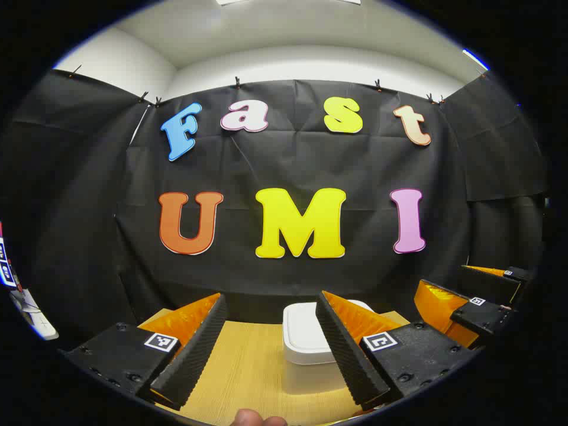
the spot at pixel (344,180) depth (from camera)	705 millimeters
point-to-point distance the spot at pixel (195,215)–the spot at pixel (198,171)	197 millimeters
the spot at pixel (258,103)–the spot at pixel (403,190) distance	764 millimeters
the spot at pixel (195,215) camera distance	660 millimeters
